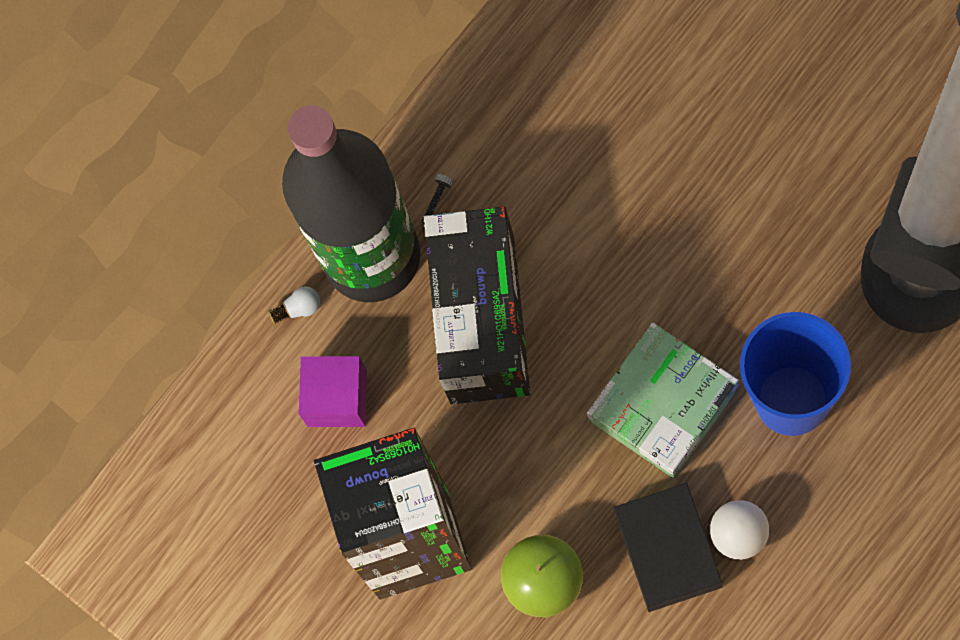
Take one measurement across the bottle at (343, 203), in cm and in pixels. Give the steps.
True span ≈ 7.3 cm
Edges: (299, 226), (393, 179)
Apparent span = √((393 − 299)² + (226 − 179)²) = 105 px
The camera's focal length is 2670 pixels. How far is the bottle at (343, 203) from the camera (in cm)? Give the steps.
Distance from the camera = focal length × true span / apparent span = 2670 × 7.3 / 105 = 185.6 cm
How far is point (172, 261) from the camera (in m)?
2.927
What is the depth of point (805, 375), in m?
1.986
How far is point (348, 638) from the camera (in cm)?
197.2
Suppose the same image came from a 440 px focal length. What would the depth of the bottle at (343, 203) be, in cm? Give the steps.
Distance from the camera = focal length × true span / apparent span = 440 × 7.3 / 105 = 30.6 cm
